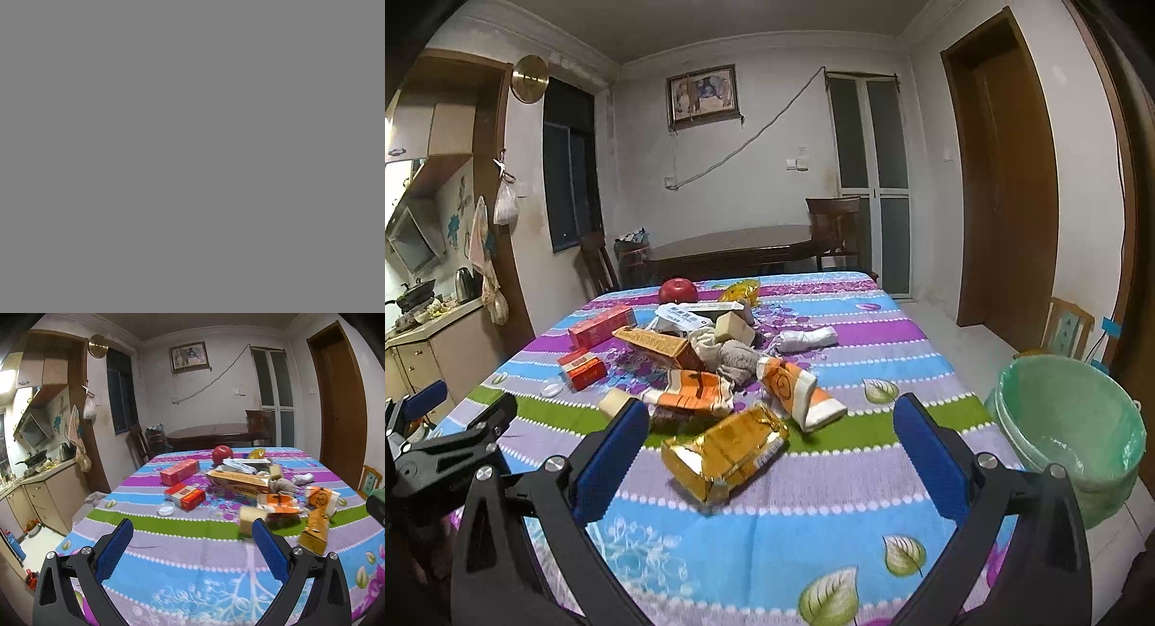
The striped floral tablecloth at (819, 511) and the gold foil wrapper at (726, 451) are 3.3 inches apart.
The surface at (898, 128) and the red apple at (678, 290) are 95.8 inches apart.
The long brown carton at (665, 348) and the surface at (674, 128) are 94.9 inches apart.
The surface at (881, 109) and the surface at (712, 347) are 101.3 inches apart.
